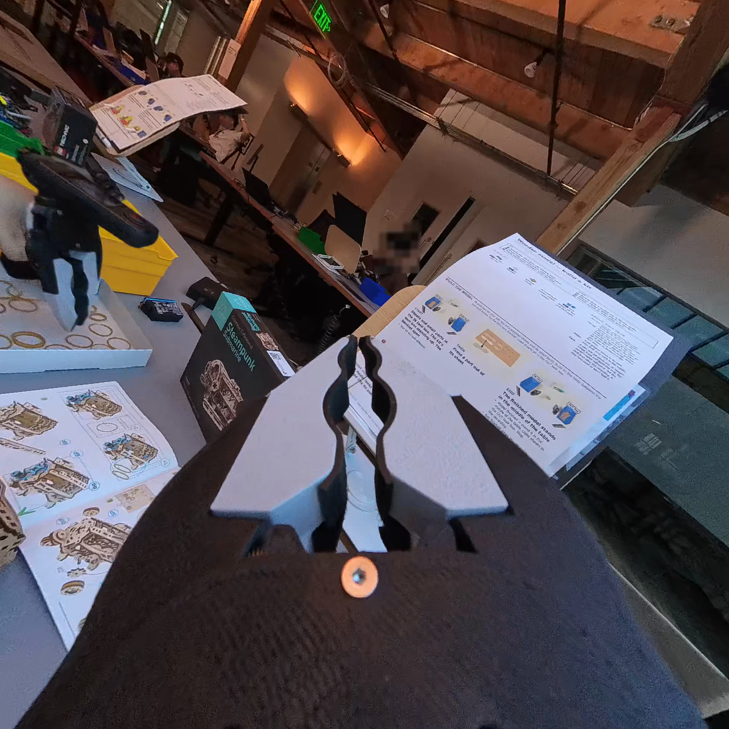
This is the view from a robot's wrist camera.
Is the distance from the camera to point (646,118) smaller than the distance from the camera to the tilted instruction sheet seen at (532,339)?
No
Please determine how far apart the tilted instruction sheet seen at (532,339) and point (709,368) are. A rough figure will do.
~4.6 metres
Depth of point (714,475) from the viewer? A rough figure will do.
~3.2 metres
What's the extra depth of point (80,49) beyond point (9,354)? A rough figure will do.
~3.5 metres
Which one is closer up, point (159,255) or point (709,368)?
Point (159,255)
